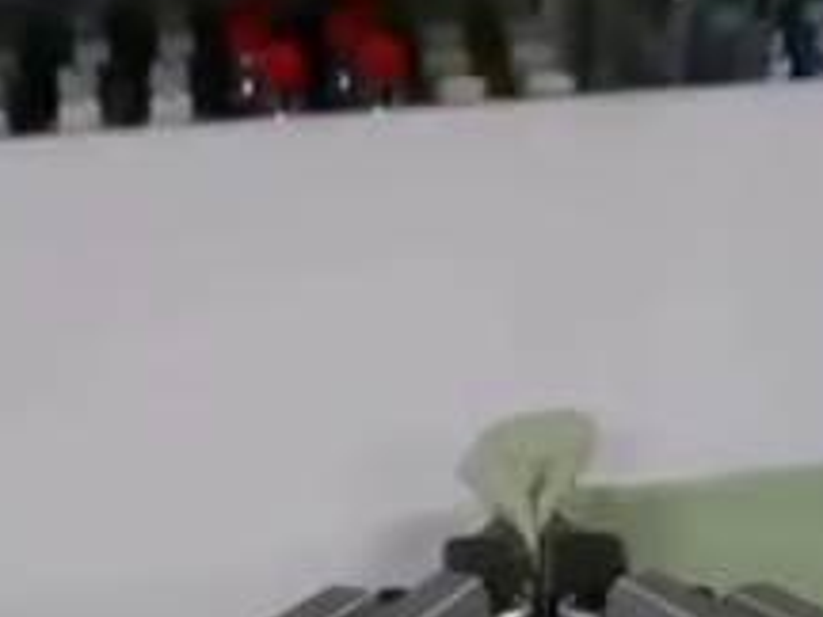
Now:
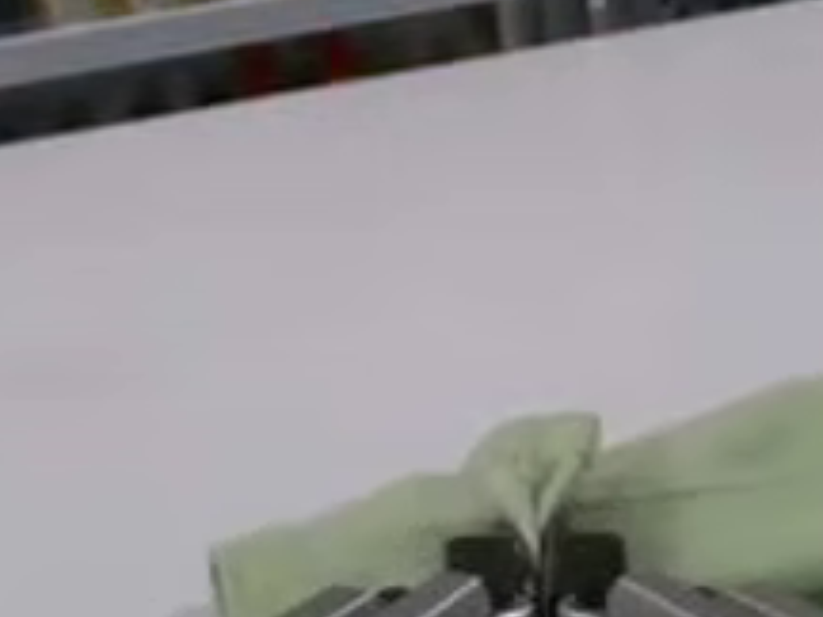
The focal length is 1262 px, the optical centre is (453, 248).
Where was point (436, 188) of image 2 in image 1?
[564, 356]
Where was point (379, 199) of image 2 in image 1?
[472, 364]
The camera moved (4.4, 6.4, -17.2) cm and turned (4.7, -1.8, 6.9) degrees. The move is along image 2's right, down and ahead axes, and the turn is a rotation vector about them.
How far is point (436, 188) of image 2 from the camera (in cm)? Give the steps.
Match in image 1: (564, 356)
Lens distortion: small
With the camera's turn undone = (564, 356) rotated by (-4.7, 1.8, -6.9) degrees = (624, 445)
Parallax in y = 445 - 188 = 257 px
Pixels from centre = 445 - 248 = 197 px
Depth = (focal length · move down - pixels from centre · move ahead) / parallax = (1262 · 6.4 - 197 · (-17.2)) / 257 = (8076.8 - (-3388.4)) / 257 = 11465.2 / 257 = 44.6 cm
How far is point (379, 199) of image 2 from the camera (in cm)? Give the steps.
Match in image 1: (472, 364)
Lens distortion: small
With the camera's turn undone = (472, 364) rotated by (-4.7, 1.8, -6.9) degrees = (532, 464)
Parallax in y = 464 - 199 = 265 px
Pixels from centre = 464 - 248 = 216 px
Depth = (focal length · move down - pixels from centre · move ahead) / parallax = (1262 · 6.4 - 216 · (-17.2)) / 265 = (8076.8 - (-3715.2)) / 265 = 11792 / 265 = 44.5 cm
